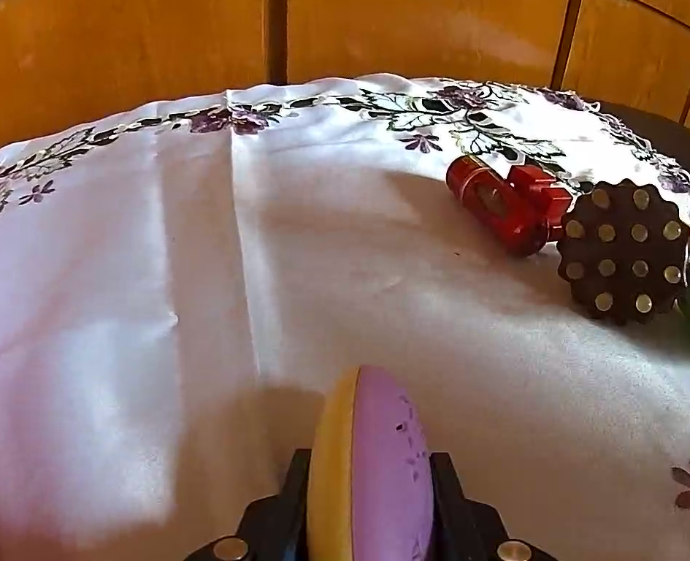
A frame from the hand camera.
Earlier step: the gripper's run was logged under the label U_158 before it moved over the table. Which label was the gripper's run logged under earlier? The run was logged under the label U_158.
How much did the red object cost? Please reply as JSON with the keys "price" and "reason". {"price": null, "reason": "The photo can't show what the red object cost."}
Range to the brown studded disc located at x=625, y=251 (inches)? 6.2
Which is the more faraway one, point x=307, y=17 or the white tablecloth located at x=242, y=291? point x=307, y=17
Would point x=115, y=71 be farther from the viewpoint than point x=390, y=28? no
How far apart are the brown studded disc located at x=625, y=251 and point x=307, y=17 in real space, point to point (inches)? 15.8
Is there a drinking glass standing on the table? No, there is no drinking glass on the table.
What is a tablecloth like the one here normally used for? It is normally used to cover and protect a table and make it look nice.
